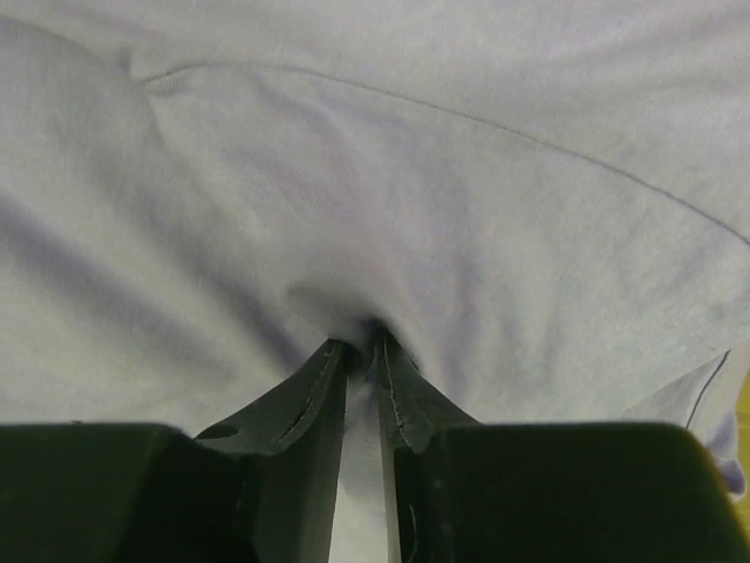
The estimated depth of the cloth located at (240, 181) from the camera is 5 inches.
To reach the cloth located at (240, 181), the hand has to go left.
